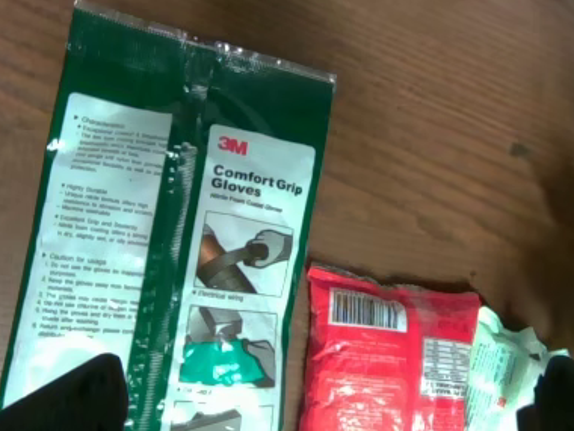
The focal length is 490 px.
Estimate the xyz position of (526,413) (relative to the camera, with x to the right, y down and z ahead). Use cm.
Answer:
(13.0, 10.7, 25.5)

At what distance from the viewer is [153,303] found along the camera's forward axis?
0.809 ft

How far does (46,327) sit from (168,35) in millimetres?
155

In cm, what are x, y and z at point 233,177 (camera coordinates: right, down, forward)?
(-2.8, -2.0, 26.2)

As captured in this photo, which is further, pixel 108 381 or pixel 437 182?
pixel 437 182

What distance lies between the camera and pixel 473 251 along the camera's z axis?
0.320 meters

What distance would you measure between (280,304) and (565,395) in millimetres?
193

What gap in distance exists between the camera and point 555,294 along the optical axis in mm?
338

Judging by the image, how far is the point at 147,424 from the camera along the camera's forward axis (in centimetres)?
24.2

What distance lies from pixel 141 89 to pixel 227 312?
12.1cm

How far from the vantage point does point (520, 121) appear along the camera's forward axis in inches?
13.44

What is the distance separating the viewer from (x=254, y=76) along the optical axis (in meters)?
0.273

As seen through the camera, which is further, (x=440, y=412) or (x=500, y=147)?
(x=500, y=147)

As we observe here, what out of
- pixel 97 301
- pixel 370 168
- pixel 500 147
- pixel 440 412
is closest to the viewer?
pixel 97 301

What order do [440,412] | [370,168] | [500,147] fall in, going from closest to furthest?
1. [440,412]
2. [370,168]
3. [500,147]

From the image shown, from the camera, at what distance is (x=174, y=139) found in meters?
0.256

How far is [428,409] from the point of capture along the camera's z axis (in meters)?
0.259

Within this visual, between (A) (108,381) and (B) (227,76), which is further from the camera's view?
(B) (227,76)

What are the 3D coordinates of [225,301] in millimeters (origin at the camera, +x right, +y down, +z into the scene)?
(-31, 44, 254)

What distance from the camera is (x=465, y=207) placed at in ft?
1.055

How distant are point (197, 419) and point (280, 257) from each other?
0.296ft

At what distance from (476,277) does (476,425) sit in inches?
3.64

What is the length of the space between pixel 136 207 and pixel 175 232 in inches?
0.87
